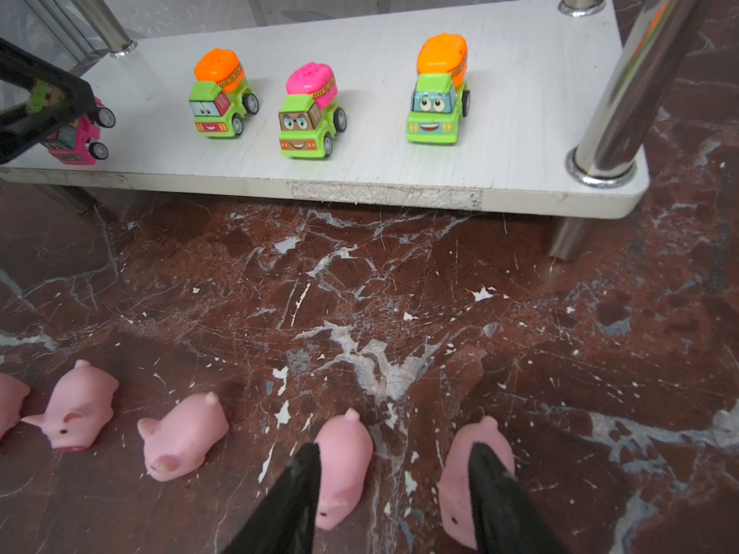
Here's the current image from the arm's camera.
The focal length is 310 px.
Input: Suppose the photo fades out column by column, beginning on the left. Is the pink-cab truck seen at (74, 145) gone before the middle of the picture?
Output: yes
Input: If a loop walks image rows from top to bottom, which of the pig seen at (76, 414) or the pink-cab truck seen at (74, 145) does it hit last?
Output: the pig
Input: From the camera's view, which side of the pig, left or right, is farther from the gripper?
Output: left
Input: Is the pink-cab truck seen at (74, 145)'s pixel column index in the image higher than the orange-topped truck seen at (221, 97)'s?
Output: no
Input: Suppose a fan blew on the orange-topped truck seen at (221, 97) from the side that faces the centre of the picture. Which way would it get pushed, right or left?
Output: left
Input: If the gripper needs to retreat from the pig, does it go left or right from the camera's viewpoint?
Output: right
